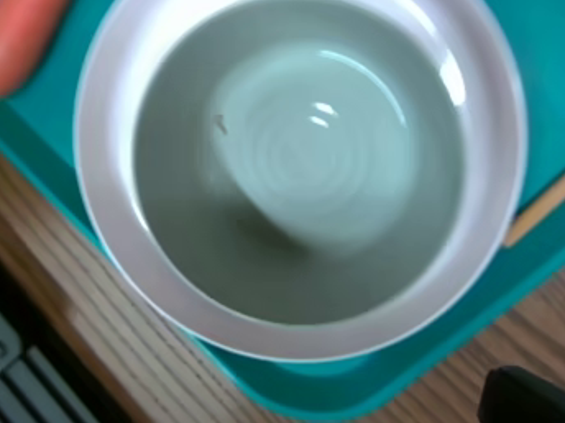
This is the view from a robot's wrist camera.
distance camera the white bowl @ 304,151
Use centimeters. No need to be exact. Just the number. 24
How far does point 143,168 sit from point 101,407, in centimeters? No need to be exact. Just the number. 14
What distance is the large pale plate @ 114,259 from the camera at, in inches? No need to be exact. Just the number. 10
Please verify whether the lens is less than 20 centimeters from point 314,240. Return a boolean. false
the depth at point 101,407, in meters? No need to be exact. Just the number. 0.29
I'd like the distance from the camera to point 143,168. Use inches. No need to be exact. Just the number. 10
